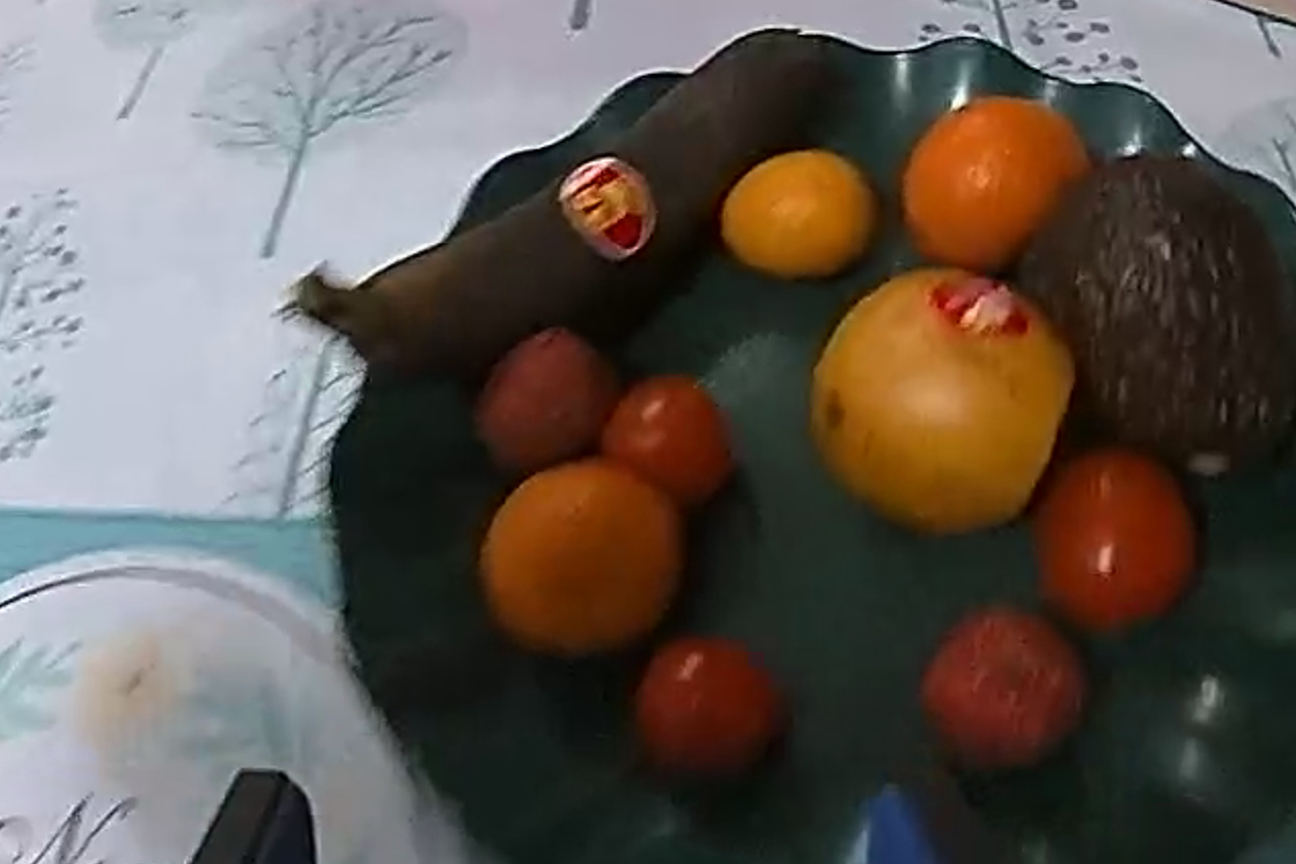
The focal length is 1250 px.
Suppose the robot picks up the yellow pomegranate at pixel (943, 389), then the avocado. Which way does its hand move between the picks, left or right?
Answer: right
If this image were projected onto a see-through screen, is the dark green scalloped fruit dish at pixel (1225, 703) on the right or left for viewers on the projector's side?
Answer: right
Is the x-value of the avocado larger than that of the yellow pomegranate in the image?
Answer: yes
The round red tomato at pixel (1113, 509) should sit in the middle of the final image. Trimming is not allowed, only adding canvas: which side, left or right?
Answer: right
To grab the dark green scalloped fruit dish at pixel (1225, 703), should the gripper move toward the left or right side of the image?
Answer: right
